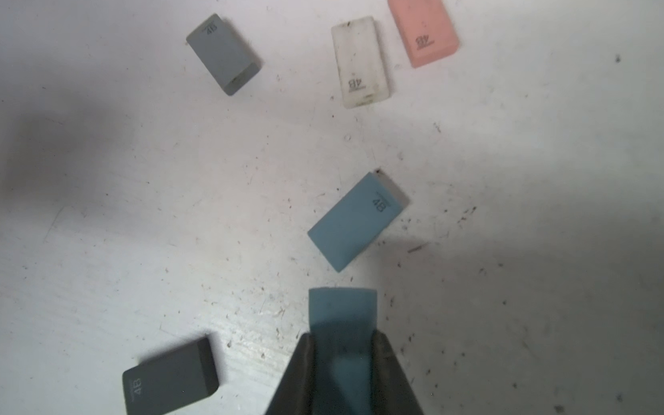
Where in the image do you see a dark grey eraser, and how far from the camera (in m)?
(170, 380), 0.141 m

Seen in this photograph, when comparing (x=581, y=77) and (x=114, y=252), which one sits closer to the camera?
(x=581, y=77)

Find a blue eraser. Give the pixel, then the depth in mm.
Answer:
(356, 222), 134 mm

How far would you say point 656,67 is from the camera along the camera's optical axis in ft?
0.42

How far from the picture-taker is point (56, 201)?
0.18 m

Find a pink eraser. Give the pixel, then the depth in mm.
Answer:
[422, 21], 141 mm

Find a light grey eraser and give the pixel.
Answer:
(223, 53)

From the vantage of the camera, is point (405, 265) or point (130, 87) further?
point (130, 87)

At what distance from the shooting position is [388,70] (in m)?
0.15

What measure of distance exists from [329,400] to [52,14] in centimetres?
30.4

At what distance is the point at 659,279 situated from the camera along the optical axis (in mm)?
118

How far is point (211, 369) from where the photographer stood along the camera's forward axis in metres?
0.14

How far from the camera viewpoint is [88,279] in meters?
0.17

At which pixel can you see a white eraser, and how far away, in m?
(360, 61), 0.144 m

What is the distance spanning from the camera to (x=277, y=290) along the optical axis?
146 millimetres

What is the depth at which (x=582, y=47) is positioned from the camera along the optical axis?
0.440 feet

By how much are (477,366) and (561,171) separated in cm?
9.7

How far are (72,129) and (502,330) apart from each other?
280 millimetres

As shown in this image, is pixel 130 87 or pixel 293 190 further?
pixel 130 87

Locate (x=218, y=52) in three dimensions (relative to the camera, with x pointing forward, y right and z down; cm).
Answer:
(16.0, -6.8, -8.8)

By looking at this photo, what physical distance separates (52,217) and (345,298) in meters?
0.20

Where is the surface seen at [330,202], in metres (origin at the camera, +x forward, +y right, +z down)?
(0.147, 0.000, -0.003)
